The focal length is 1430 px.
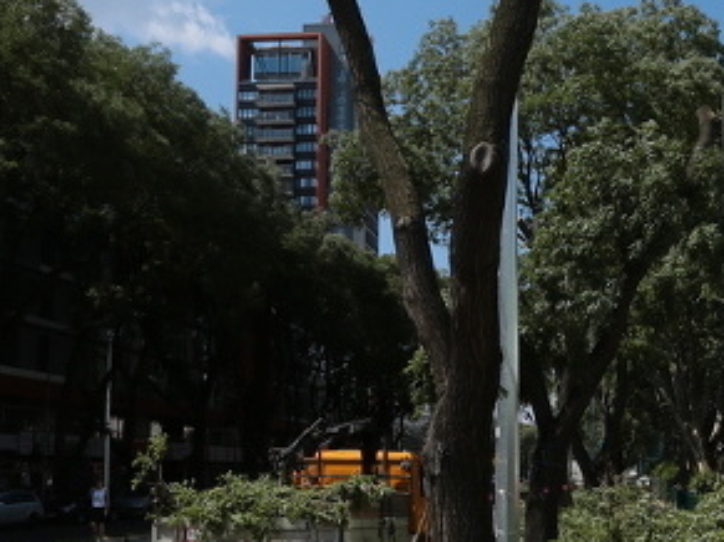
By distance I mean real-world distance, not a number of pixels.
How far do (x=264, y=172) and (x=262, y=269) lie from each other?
23.2 ft

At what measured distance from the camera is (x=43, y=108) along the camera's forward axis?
37834mm

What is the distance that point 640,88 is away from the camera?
32864mm

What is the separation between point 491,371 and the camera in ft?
46.1

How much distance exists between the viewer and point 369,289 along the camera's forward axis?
59562mm

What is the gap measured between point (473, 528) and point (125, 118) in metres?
28.1

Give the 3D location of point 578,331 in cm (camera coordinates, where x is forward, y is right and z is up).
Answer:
(2519, 383, -109)

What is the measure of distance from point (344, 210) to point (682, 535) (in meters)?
22.2

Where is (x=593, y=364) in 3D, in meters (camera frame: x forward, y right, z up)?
(23.72, 3.86, -1.57)

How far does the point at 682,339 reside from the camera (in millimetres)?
38249

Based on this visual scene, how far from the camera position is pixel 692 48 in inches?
1357

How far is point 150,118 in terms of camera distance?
141ft

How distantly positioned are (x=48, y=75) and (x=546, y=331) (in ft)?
56.8

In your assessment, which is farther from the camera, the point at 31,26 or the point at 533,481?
the point at 31,26

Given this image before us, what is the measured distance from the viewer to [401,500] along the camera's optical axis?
19.2m

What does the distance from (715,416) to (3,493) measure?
24313 millimetres

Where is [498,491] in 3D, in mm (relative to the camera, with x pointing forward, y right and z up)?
(14961, 1434, -2304)

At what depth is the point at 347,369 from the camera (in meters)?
71.0

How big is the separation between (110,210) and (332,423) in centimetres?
2246
